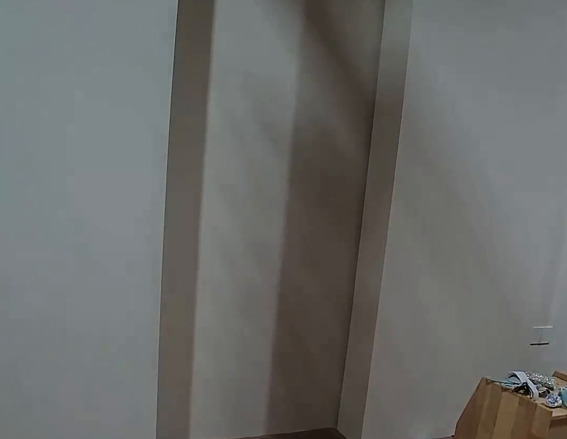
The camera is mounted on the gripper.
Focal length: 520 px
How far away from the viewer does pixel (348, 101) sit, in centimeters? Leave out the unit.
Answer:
197.2
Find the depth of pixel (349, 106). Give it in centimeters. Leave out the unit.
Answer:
197.6
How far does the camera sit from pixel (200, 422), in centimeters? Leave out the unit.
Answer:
181.5
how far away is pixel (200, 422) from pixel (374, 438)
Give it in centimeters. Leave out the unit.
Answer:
68.7
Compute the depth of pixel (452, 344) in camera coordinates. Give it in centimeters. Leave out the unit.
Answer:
203.4
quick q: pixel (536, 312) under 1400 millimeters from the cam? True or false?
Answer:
False.
